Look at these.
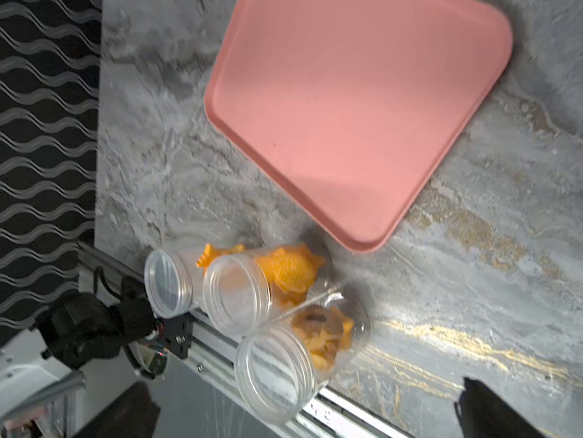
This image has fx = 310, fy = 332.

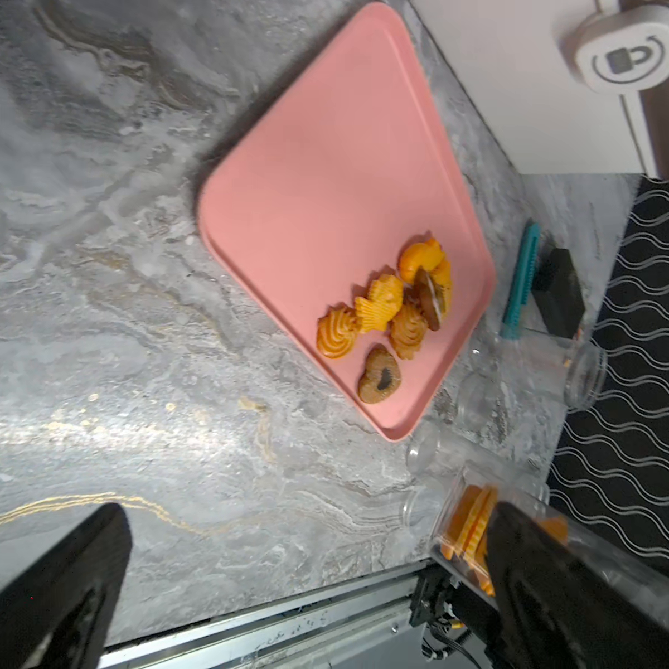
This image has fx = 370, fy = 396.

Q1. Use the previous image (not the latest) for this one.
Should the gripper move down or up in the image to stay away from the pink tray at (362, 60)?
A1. down

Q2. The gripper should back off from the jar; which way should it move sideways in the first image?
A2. right

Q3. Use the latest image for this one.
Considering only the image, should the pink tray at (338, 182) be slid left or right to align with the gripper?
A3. left

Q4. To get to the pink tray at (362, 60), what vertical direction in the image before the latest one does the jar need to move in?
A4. up

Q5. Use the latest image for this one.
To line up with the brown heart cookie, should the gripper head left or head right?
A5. right

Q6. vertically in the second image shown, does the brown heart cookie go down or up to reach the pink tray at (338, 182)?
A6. up

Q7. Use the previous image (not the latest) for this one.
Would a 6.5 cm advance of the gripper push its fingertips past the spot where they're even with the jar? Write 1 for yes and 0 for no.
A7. 0

